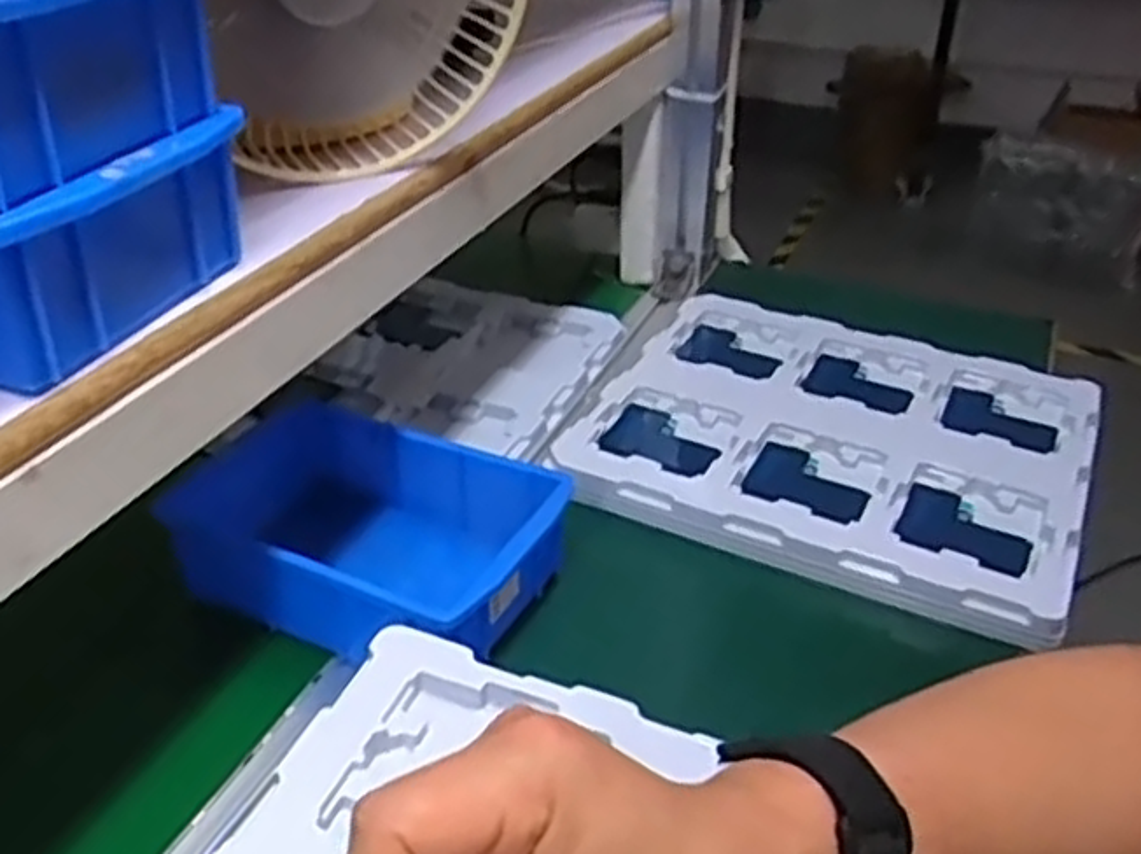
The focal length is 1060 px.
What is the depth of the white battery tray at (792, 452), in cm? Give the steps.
Edge pixels: (552, 445), (1077, 566)
Physical size ≈ 36.9 cm
Size in pixels = √((1077 - 552)² + (566 - 445)²) = 539 px
Distance = focal length · physical size / size in pixels = 1060 · 36.9 / 539 = 72.6 cm
